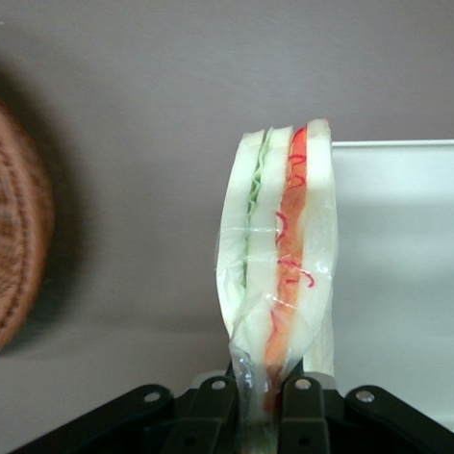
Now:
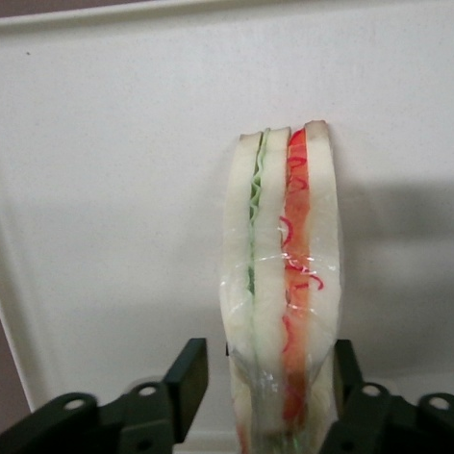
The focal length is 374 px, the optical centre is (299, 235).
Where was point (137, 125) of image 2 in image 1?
[374, 207]
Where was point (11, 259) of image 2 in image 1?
hidden
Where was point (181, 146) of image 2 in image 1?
[402, 222]
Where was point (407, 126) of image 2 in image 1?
out of view
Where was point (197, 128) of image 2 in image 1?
[415, 212]
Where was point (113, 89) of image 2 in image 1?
[363, 184]
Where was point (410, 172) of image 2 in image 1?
out of view
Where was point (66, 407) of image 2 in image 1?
on the gripper
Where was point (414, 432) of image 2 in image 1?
on the gripper
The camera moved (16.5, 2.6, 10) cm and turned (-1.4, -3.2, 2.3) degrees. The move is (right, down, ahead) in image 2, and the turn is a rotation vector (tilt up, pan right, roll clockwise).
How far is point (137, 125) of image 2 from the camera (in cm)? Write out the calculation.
Match in image 1: (374, 207)
Lens distortion: small
Without the rotation = (374, 207) rotated by (1.4, 3.2, -2.3) degrees = (395, 194)
Parallax in x = 395 - 137 = 258 px
Pixels from centre = 395 - 299 = 96 px
Depth = (focal length * move right - pixels from centre * move ahead) / parallax = (374 * 16.5 - 96 * 10) / 258 = (6171 - 960) / 258 = 5211 / 258 = 20.2 cm
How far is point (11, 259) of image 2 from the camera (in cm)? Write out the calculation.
Match in image 1: hidden, so can't triangulate
Depth ~ 23.0 cm
